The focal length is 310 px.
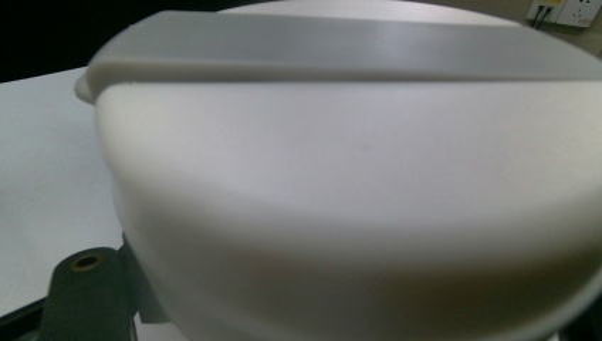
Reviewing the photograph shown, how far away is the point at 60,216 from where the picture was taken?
17.2 cm

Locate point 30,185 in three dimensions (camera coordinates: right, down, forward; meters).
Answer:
(-0.169, 0.010, 0.192)

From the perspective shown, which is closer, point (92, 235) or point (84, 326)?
point (84, 326)

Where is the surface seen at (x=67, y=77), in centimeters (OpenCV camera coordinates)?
(-25.0, -9.9, 32.8)

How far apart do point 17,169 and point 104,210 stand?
83 mm

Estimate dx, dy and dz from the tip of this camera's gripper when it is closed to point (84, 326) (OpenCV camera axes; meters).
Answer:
(-0.045, 0.020, -0.061)

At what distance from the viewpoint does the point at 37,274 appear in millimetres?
144

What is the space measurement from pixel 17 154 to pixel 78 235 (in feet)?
0.357

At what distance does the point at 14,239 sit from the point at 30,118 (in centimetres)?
14.9

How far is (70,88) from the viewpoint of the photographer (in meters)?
0.305

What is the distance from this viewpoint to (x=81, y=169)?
206 mm

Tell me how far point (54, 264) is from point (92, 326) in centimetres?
13.0

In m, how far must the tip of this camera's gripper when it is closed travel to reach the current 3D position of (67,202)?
0.163

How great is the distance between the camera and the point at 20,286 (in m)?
0.139

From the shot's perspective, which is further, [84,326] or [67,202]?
[67,202]

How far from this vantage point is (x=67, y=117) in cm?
26.1

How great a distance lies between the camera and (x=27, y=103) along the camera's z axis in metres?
0.278

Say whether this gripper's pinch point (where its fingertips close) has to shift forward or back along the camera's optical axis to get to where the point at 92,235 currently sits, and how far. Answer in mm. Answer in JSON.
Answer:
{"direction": "forward", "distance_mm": 51}

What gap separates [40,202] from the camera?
0.180m

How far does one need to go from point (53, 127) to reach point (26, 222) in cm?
11.3

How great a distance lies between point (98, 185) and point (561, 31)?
1363 millimetres

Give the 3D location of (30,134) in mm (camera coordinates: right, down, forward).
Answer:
(-210, -28, 238)

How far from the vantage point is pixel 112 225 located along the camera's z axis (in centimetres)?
16.9
